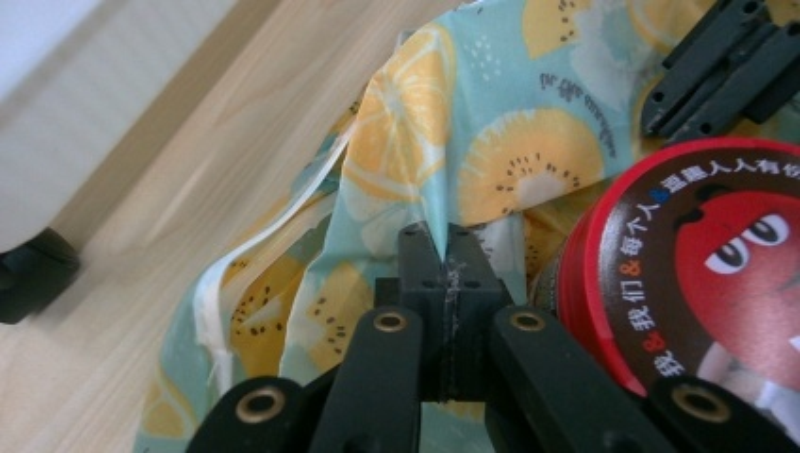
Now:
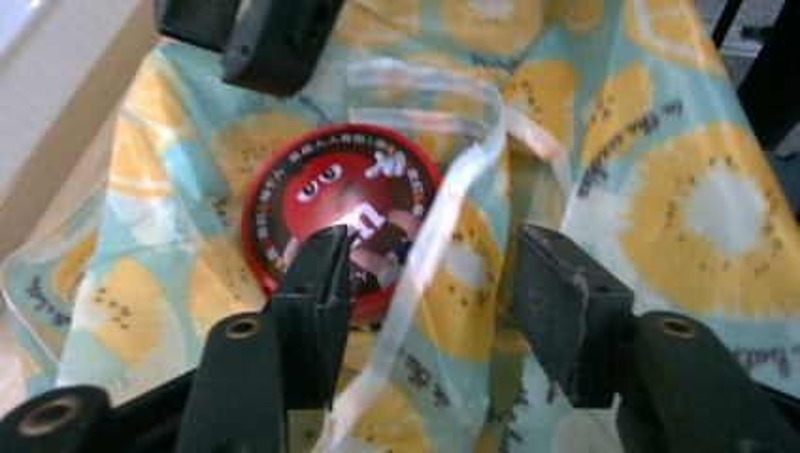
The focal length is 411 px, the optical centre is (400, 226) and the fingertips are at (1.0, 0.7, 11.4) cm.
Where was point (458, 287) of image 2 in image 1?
out of view
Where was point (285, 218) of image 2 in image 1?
[688, 298]
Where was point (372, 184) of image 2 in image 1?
out of view
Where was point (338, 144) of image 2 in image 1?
[757, 174]
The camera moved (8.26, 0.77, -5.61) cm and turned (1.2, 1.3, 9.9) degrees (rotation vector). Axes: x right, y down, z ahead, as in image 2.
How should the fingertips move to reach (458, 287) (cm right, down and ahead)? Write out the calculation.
Same point in image 1: out of view, so can't triangulate
Estimated depth ≈ 10.5 cm
Right of the camera = (x − centre x) × depth ÷ focal length = (458 − 400) × 10.5 ÷ 411 = 1.5 cm
Down from the camera = (y − centre y) × depth ÷ focal length = (287 − 226) × 10.5 ÷ 411 = 1.6 cm
Offset = (right, down, depth) − fingertips = (1.5, 1.6, 10.5) − (1.0, 0.7, 11.4) = (0.5, 0.9, -0.9) cm
Between the fingers? yes
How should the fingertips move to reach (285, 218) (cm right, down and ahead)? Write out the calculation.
Same point in image 1: (688, 298)
Lens distortion: small
Corrected for the turn = (688, 298) rotated by (-1.2, -1.3, -9.9) degrees = (684, 256)
Disparity in x = 684 − 285 = 399 px
Pixels from centre = 684 − 400 = 284 px
Depth = (focal length × move right − pixels from centre × move ahead) ÷ disparity = (411 × 8.26 − 284 × (-5.61)) ÷ 399 = (3394.86 − (-1593.24)) ÷ 399 = 4988.1 ÷ 399 = 12.5 cm
Right of the camera = (x − centre x) × depth ÷ focal length = (285 − 400) × 12.5 ÷ 411 = -3.5 cm
Down from the camera = (y − centre y) × depth ÷ focal length = (218 − 226) × 12.5 ÷ 411 = -0.2 cm
Offset = (right, down, depth) − fingertips = (-3.5, -0.2, 12.5) − (1.0, 0.7, 11.4) = (-4.5, -0.9, 1.1) cm
Between the fingers? maybe
